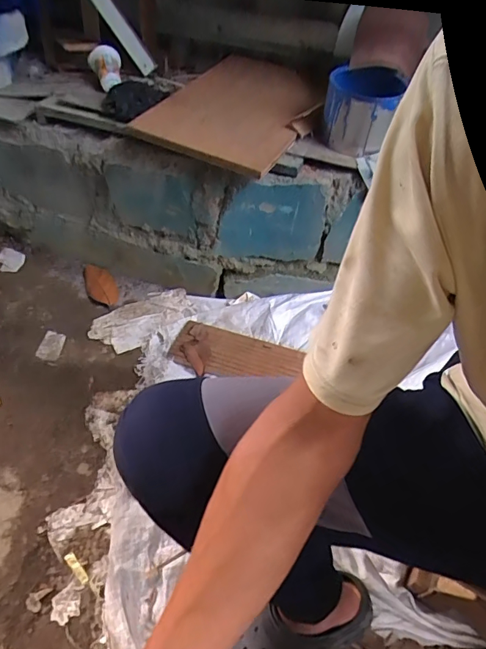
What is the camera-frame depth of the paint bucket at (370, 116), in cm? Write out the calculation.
Edges: (363, 67), (363, 156)
True size across the line of sight: about 18.0 cm
Apparent size = 156 - 67 = 89 px
Focal length: about 450 px
Depth = focal length * true size / apparent size = 450 * 18.0 / 89 = 91.0 cm
